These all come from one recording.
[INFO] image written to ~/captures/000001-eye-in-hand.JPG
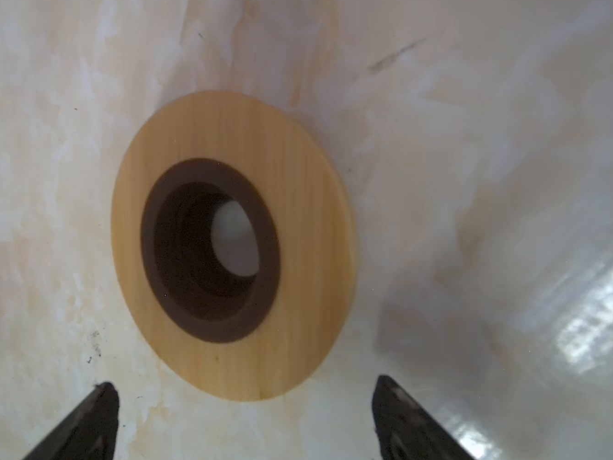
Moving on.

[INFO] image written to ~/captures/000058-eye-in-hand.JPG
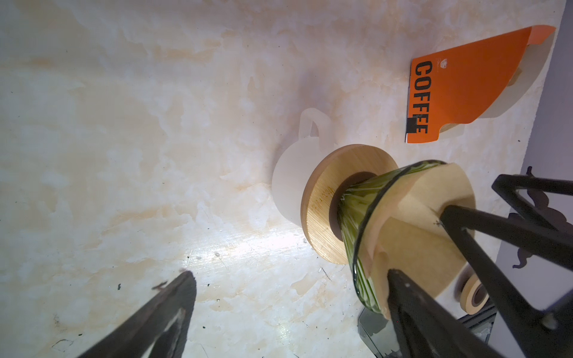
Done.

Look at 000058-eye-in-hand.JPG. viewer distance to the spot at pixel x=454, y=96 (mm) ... 242
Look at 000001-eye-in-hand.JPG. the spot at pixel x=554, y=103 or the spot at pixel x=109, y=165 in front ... spot at pixel x=554, y=103
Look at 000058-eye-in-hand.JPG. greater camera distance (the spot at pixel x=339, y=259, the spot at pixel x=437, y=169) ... spot at pixel x=339, y=259
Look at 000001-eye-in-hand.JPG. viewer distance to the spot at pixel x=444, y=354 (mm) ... 108
